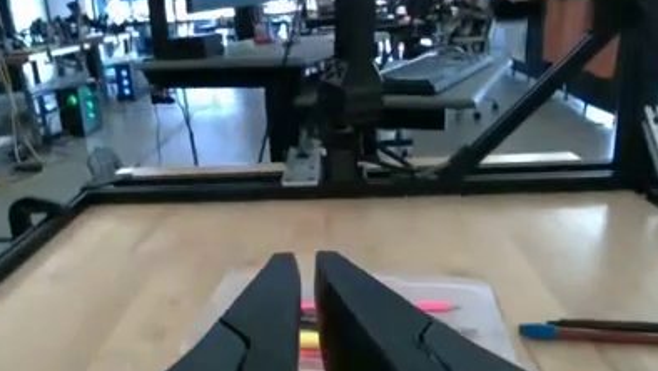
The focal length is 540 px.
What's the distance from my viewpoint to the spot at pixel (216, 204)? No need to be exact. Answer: From the viewpoint of this photo, the spot at pixel (216, 204) is 0.74 metres away.
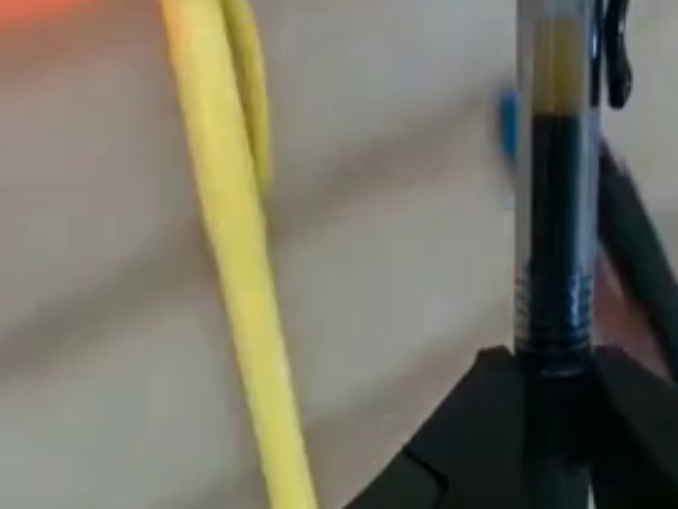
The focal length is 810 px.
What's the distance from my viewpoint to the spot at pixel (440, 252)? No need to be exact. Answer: From the viewpoint of this photo, the spot at pixel (440, 252) is 0.16 metres away.
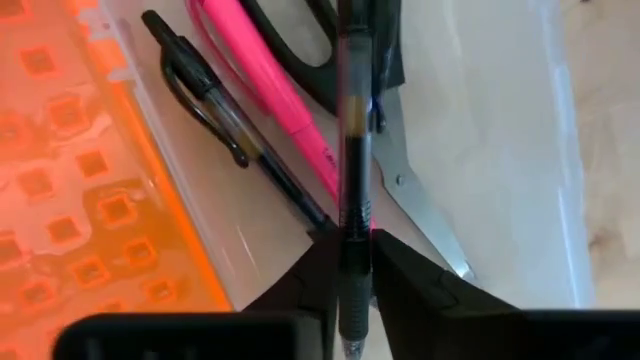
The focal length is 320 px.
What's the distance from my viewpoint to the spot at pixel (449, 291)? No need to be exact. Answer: From the viewpoint of this photo, the spot at pixel (449, 291) is 0.06 metres away.
